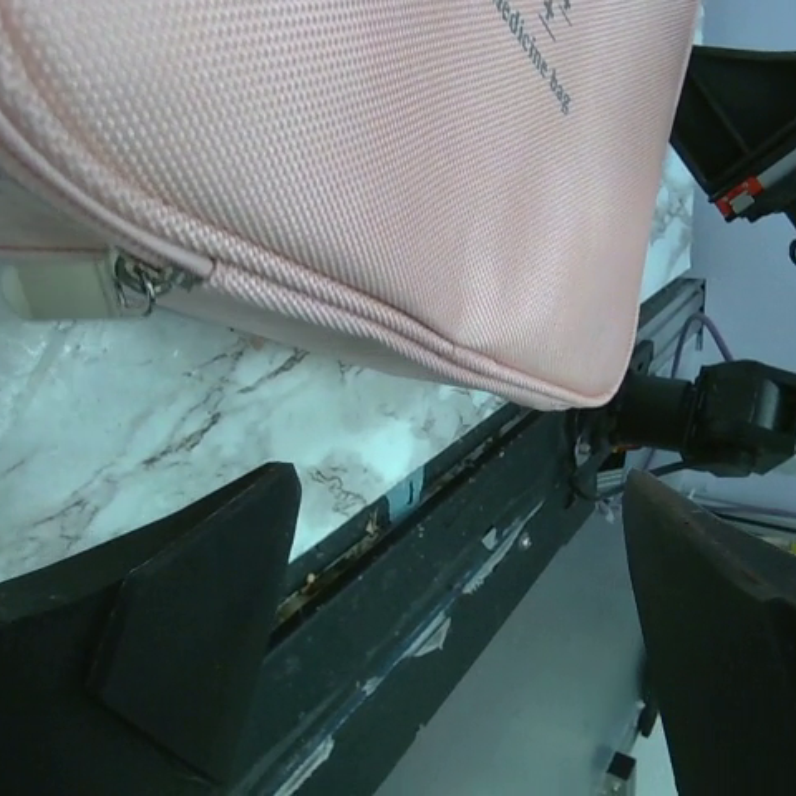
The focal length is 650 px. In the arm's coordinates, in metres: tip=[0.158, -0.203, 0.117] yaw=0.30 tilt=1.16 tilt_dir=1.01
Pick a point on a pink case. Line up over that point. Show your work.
Pink case: at (388, 186)
Spot straight below the gripper: (163, 427)
Gap right in the picture ≈ -0.012 m (measured in the arm's xy plane; from this camera angle, the point appears right of the landing spot)
Gap up in the picture ≈ 0.066 m
Picture right, in the arm's axes = (cos(yaw), sin(yaw)) = (cos(0.30), sin(0.30)) = (0.955, 0.296)
Picture up, in the arm's axes = (-sin(yaw), cos(yaw)) = (-0.296, 0.955)
Move = gap right * picture right + gap up * picture up = -0.012 * (0.955, 0.296) + 0.066 * (-0.296, 0.955) = (-0.031, 0.059) m
Target = tip + move = (0.158, -0.203) + (-0.031, 0.059) = (0.127, -0.144) m
Length of the move = sqrt((-0.031)^2 + 0.059^2) = 0.067 m
Lined up before the move (within 0.02 m)? 0.067 >= 0.02, so no
